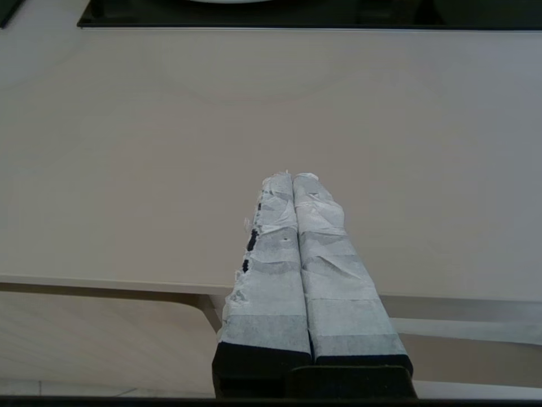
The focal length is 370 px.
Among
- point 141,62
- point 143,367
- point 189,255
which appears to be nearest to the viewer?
point 189,255

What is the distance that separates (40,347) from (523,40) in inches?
21.16

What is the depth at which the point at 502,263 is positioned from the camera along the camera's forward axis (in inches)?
9.79

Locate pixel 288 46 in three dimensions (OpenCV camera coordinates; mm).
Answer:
(18, -163, 383)

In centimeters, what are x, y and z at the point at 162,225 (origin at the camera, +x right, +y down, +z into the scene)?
(-7.9, 1.6, 26.6)

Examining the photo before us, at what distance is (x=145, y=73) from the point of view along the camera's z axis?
364mm

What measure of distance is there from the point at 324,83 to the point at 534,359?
0.275 m

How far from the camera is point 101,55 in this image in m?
0.378

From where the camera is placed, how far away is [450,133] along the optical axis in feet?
1.042

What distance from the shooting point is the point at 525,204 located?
0.275 meters

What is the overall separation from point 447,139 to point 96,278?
0.294 metres

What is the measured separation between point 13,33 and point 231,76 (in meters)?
0.258

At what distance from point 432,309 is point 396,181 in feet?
0.334

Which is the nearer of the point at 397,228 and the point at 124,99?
the point at 397,228

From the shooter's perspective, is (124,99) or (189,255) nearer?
(189,255)

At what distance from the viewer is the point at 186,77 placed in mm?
361

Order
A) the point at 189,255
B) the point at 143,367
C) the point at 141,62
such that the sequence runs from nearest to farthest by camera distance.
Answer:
the point at 189,255 < the point at 143,367 < the point at 141,62

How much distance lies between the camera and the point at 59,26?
403mm

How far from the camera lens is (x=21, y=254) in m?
0.253

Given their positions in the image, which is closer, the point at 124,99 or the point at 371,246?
the point at 371,246

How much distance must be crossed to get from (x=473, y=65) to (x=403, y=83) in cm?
7.7

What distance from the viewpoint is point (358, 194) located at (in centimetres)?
28.4

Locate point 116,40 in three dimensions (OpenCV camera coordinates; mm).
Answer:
(-167, -175, 390)
